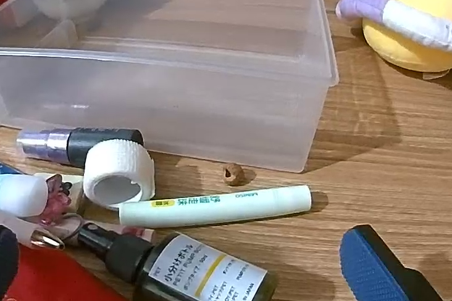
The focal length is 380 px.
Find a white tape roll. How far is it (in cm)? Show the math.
Pixel: (118, 174)
Edges: (84, 175), (154, 175)
Apparent size = 154 − 84 = 70 px
Physical size ≈ 3.8 cm
Depth = focal length × physical size ÷ apparent size = 380 × 3.8 ÷ 70 = 20.6 cm
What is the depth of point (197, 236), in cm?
20.3
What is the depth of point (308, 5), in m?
0.314
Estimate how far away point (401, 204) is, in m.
0.207
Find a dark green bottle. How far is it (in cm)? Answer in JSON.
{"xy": [186, 282], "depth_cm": 14.0}
